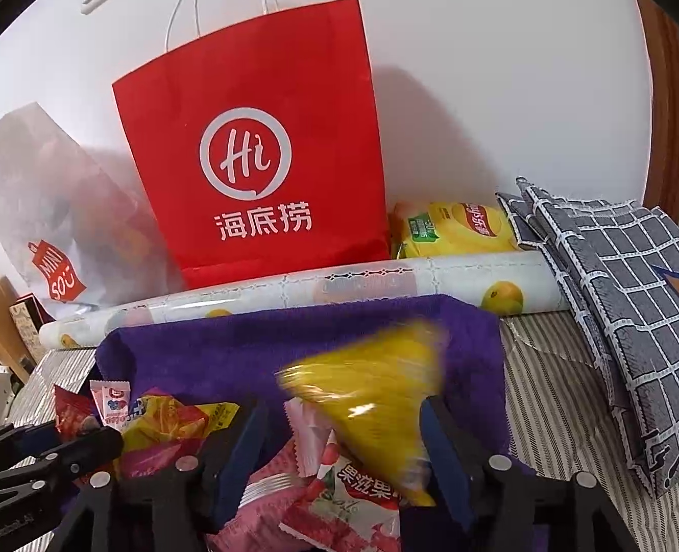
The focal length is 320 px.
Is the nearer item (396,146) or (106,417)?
(106,417)

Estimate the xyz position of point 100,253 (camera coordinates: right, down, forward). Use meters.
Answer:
(-0.262, -0.036, 0.272)

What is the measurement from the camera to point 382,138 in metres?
0.35

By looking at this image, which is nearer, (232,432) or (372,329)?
(232,432)

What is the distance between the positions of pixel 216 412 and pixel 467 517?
170mm

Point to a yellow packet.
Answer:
(374, 396)

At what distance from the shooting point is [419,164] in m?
0.36

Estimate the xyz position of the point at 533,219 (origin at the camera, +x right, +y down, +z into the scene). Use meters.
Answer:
(0.200, -0.065, 0.280)

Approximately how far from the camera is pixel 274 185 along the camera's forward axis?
10.20 inches

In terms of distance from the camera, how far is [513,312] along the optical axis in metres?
0.25

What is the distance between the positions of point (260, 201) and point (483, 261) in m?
0.20

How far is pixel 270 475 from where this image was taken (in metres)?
0.12

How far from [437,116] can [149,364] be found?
414 mm

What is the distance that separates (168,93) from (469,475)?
12.34 inches

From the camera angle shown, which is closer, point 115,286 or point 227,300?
point 227,300

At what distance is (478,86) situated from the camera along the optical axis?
0.30m

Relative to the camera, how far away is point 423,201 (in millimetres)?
369

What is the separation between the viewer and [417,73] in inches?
11.90
